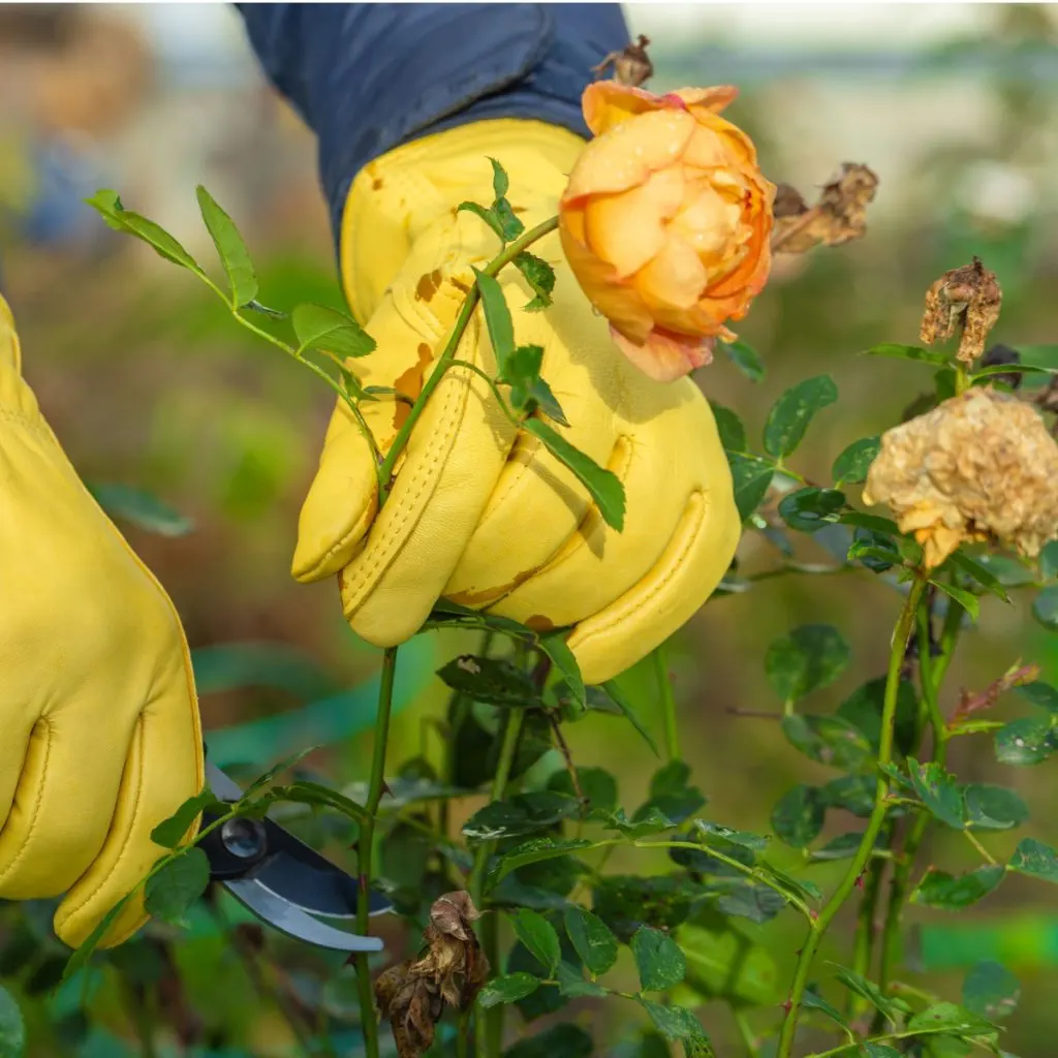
Relative to the camera, the pruning shears seen at (283, 877) sits at a depth of 0.65 m.
To grasp the yellow leather glove seen at (475, 454), the gripper must open about 0.12 m.
In the depth comparison of the glove cuff seen at (440, 190) and the yellow leather glove seen at (475, 454), the closer one is the yellow leather glove.
